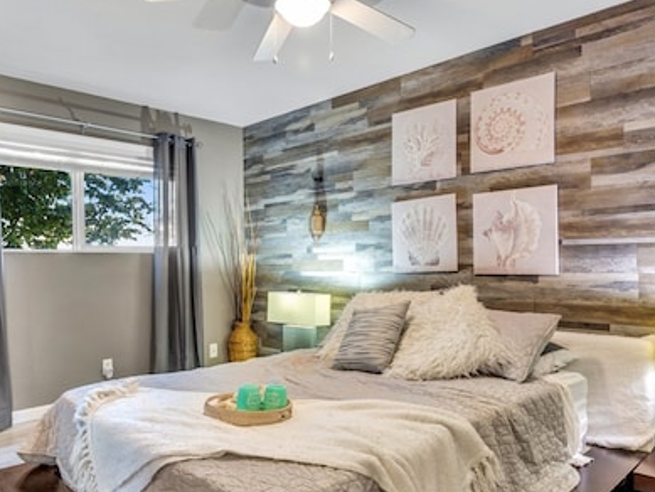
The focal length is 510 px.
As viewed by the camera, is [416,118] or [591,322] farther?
[416,118]

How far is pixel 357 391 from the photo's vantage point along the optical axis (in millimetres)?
2353

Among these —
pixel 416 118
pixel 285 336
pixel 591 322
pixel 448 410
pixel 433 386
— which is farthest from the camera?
pixel 285 336

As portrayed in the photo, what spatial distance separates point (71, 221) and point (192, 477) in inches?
127

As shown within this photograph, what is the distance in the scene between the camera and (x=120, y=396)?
2190 mm

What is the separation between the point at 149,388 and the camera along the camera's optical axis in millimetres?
2373

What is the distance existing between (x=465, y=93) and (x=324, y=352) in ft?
6.35

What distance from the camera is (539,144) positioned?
10.2 ft

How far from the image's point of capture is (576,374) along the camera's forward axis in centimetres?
266

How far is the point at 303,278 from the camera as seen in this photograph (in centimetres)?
453

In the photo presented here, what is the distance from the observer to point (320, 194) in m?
4.37

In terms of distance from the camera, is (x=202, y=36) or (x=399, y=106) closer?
(x=202, y=36)

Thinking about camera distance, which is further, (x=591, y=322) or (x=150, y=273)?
(x=150, y=273)

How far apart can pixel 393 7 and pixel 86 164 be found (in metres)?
2.69

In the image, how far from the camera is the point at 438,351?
105 inches

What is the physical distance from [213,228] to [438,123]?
2333mm

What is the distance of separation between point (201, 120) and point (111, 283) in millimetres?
1732

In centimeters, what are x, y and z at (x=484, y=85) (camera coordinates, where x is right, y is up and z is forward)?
(100, 103, 335)

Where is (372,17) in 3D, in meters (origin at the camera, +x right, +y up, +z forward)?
(0.20, 1.04, 2.38)

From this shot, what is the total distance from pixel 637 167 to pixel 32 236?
404 centimetres

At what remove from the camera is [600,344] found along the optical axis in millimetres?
2713

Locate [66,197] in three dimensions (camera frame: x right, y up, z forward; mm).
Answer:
(-2083, 378, 4023)

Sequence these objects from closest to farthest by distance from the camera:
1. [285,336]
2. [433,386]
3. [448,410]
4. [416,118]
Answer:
[448,410] → [433,386] → [416,118] → [285,336]
